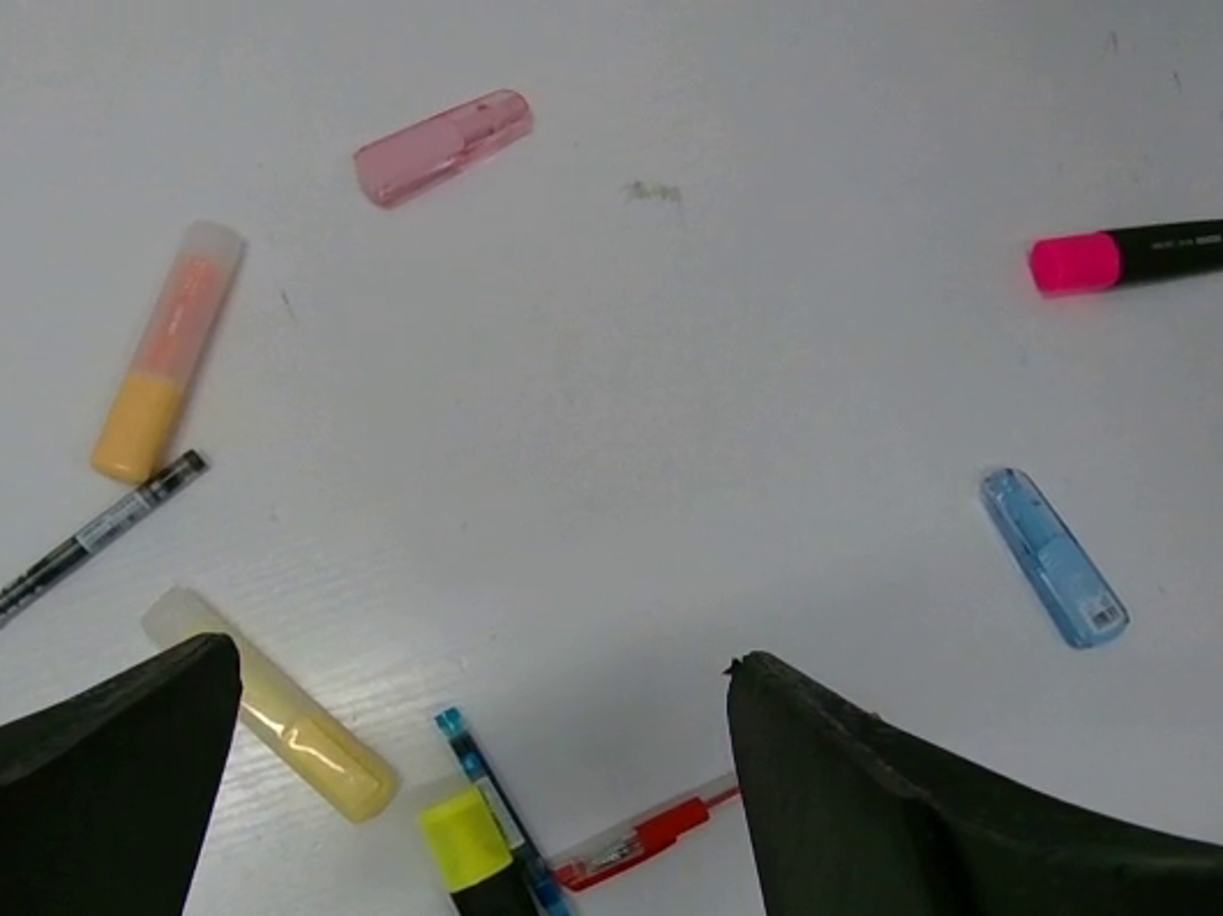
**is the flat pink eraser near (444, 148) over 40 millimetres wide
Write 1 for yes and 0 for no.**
0

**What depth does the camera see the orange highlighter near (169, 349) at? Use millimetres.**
~371 millimetres

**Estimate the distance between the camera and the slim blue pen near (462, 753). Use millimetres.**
~356 millimetres

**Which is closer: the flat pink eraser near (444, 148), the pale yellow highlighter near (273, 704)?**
The pale yellow highlighter

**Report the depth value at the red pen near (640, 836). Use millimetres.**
~357 millimetres

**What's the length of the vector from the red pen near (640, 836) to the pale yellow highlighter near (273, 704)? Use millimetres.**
~152 millimetres

